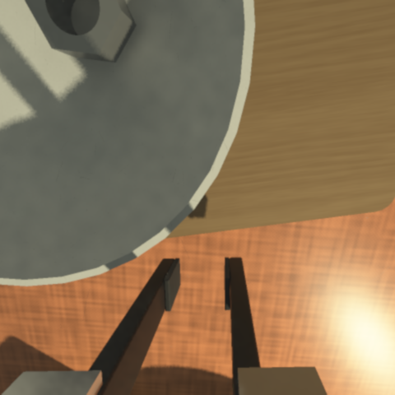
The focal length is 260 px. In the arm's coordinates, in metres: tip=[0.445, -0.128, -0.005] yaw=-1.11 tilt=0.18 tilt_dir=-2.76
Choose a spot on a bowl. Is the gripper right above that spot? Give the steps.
Bowl: at (93, 134)
Where the gripper would land: (206, 249)
Error right in the picture ≈ -0.053 m
Error up in the picture ≈ 0.068 m
Picture right, in the arm's axes = (cos(yaw), sin(yaw)) = (cos(-1.11), sin(-1.11)) = (0.445, -0.896)
Picture up, in the arm's axes = (-sin(yaw), cos(yaw)) = (0.896, 0.445)
Move = error right × picture right + error up × picture up = -0.053 × (0.445, -0.896) + 0.068 × (0.896, 0.445) = (0.037, 0.078) m
Goal = tip + move = (0.445, -0.128) + (0.037, 0.078) = (0.482, -0.050) m
Length of the move = √(0.037² + 0.078²) = 0.086 m
Lined up (within 0.02 m)? 0.086 ≥ 0.02, so no
